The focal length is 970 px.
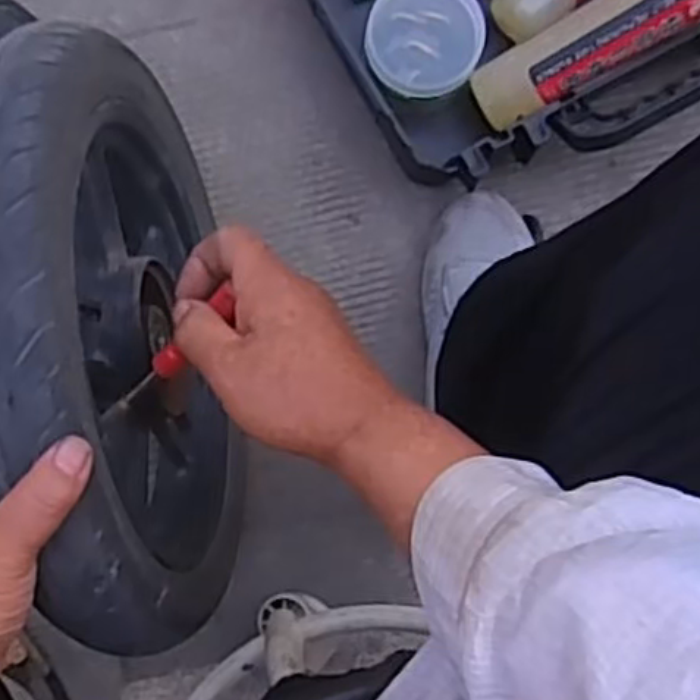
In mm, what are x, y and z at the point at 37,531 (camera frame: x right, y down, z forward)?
(-129, 75, 392)

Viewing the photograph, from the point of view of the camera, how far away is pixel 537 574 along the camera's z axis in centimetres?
34.1

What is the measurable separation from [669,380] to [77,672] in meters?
0.538

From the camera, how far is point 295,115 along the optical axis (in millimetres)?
774

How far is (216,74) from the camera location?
0.769 metres

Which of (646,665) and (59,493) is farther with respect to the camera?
(59,493)

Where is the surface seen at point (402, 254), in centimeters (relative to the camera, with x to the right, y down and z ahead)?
(4.1, -7.4, 76.9)

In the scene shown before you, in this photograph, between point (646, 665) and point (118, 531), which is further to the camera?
point (118, 531)

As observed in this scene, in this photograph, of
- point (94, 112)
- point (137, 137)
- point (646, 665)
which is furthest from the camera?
point (137, 137)

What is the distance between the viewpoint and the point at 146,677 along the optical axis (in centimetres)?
74.2

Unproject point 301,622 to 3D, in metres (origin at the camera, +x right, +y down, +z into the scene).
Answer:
(-0.034, 0.188, 0.659)

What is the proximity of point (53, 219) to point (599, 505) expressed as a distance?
0.258 m

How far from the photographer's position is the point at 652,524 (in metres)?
0.329

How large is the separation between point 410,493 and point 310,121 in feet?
1.526

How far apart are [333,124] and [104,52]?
0.279m

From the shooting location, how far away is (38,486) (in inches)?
15.32

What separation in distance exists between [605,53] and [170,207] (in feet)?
1.059

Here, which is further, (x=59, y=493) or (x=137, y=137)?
(x=137, y=137)

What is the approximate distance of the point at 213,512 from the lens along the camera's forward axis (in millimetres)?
632

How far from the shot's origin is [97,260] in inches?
21.39

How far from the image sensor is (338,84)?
775 millimetres

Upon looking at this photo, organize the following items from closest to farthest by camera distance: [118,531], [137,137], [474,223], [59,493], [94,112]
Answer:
[59,493]
[118,531]
[94,112]
[137,137]
[474,223]

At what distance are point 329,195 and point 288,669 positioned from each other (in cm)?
36.9
